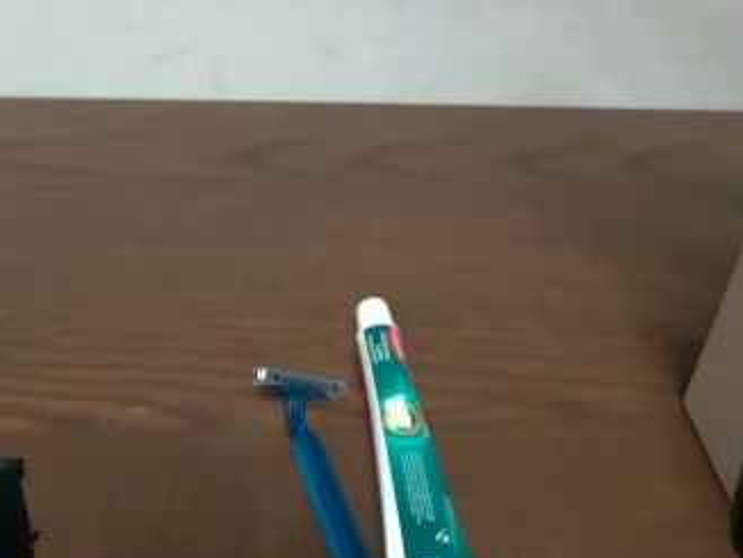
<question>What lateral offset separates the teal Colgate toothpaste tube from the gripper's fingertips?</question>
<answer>right 2.1cm</answer>
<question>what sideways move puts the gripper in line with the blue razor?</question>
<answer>left 3.0cm</answer>
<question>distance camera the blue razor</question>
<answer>33.6cm</answer>
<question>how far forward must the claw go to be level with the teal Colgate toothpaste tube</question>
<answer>11.7cm</answer>
